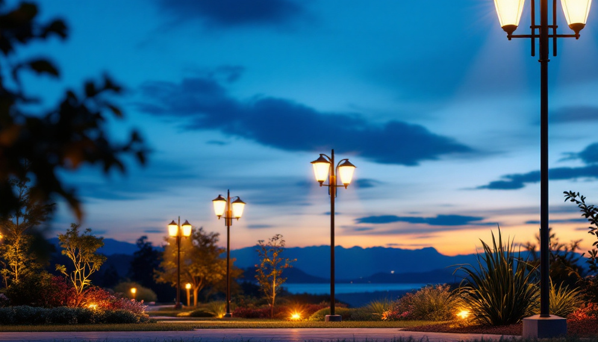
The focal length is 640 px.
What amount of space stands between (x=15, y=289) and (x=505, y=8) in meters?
15.4

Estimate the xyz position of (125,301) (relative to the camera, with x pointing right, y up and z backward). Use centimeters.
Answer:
(-515, -387, -1907)

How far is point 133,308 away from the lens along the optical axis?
18.9m

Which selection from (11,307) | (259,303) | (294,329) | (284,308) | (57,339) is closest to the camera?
(57,339)

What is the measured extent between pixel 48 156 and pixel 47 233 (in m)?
0.35

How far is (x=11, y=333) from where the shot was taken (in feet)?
42.4

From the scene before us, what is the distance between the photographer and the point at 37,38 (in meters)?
3.28

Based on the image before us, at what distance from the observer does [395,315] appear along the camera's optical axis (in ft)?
56.9

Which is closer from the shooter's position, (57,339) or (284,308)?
(57,339)

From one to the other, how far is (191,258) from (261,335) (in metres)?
36.3

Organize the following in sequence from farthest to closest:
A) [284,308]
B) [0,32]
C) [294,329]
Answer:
[284,308] > [294,329] > [0,32]

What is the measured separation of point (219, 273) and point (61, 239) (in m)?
27.9

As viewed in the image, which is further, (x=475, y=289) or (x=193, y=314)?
(x=193, y=314)

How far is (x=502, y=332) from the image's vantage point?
10593 mm

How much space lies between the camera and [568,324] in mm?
11228

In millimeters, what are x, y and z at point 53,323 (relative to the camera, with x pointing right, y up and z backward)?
(-6313, -3917, -16506)

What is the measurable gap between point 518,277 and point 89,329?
923 cm

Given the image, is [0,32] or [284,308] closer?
[0,32]

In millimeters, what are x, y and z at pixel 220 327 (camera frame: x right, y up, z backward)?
(-1819, -3626, -14928)

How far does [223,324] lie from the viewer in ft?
55.4

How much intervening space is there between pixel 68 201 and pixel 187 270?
151ft

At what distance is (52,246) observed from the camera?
9.83 feet

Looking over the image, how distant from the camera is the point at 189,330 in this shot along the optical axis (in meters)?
13.7
